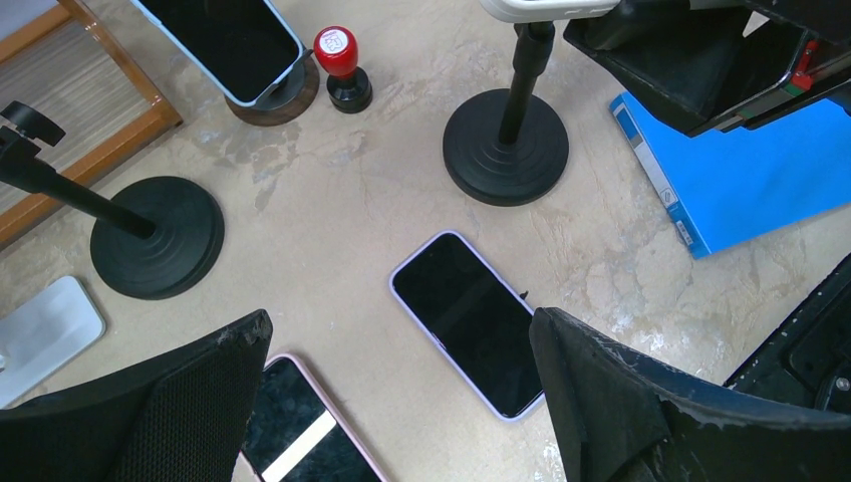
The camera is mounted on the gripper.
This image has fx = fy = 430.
Operator: Suppose two copies of the pink-cased phone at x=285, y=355 slid sideways at the same speed in opposite directions. Which way, right or left, is the one that exits the photo last going?
A. left B. right
Robot: B.
Operator: To place a caption next to the pink-cased phone outside the gap between the pink-cased phone and the gripper, should it sit to the right or left of the pink-cased phone?
A. right B. left
Robot: B.
